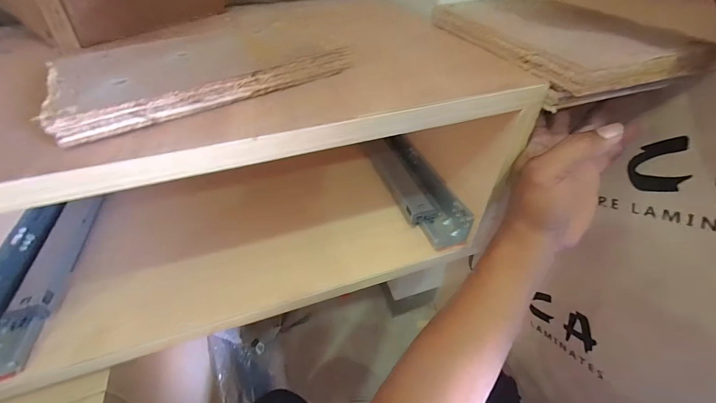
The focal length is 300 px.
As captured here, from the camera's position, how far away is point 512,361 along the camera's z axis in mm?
650

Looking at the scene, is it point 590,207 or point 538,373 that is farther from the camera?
point 538,373

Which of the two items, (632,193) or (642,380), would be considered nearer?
(632,193)

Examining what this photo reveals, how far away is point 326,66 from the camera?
0.247 metres

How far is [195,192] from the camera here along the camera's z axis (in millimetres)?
470

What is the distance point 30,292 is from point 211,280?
185mm

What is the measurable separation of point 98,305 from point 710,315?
614 millimetres

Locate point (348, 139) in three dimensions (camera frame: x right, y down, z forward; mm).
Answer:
(-7, -44, 212)

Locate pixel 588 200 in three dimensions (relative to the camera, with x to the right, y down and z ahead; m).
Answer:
(0.212, -0.001, 0.278)

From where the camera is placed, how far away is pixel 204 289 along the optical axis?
17.33 inches

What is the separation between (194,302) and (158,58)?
319mm

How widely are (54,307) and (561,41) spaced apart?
1.827 feet

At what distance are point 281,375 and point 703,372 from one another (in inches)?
32.23

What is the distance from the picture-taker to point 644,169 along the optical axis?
321 mm

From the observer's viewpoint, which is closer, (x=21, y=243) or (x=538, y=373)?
(x=21, y=243)

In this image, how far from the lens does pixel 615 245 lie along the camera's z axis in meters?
0.367

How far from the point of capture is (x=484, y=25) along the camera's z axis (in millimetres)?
302

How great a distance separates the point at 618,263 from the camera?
14.50 inches

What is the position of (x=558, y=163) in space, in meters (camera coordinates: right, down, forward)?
(0.158, -0.030, 0.238)

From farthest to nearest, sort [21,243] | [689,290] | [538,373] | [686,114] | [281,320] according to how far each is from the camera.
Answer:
1. [281,320]
2. [538,373]
3. [21,243]
4. [689,290]
5. [686,114]

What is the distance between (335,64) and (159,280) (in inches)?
13.27

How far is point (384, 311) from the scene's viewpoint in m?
0.974

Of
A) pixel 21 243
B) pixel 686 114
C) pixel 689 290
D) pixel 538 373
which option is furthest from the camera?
pixel 538 373
